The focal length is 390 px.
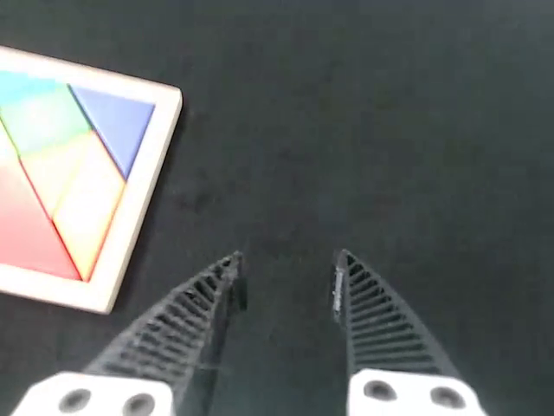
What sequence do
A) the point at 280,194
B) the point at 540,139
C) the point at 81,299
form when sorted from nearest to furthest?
the point at 81,299, the point at 280,194, the point at 540,139

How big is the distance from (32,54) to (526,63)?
30.6 centimetres

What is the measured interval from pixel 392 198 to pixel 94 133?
0.526ft

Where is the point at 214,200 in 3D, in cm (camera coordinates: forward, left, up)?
(20.0, 3.0, 0.1)

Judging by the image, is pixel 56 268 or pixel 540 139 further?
pixel 540 139

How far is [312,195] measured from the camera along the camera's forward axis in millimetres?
208

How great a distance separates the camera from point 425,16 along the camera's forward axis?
0.266 metres

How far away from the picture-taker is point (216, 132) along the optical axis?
0.703ft

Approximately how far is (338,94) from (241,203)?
9.1 centimetres

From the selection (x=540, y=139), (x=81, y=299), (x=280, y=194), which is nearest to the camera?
(x=81, y=299)

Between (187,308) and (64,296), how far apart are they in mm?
100

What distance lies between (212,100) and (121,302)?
11.7 centimetres

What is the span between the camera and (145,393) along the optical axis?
0.239 ft

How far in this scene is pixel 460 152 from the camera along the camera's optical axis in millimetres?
229

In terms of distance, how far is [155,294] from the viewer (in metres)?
0.181

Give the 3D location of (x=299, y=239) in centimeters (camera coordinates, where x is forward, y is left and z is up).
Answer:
(19.9, -1.4, -1.9)

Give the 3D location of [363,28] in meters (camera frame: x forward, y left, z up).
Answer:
(0.255, -0.059, 0.112)

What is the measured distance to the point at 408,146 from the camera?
0.226 meters

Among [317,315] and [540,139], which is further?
[540,139]

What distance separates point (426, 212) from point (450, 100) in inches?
3.07

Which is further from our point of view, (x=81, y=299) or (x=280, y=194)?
(x=280, y=194)

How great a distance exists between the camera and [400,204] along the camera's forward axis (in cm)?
21.3

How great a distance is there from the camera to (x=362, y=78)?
0.240m
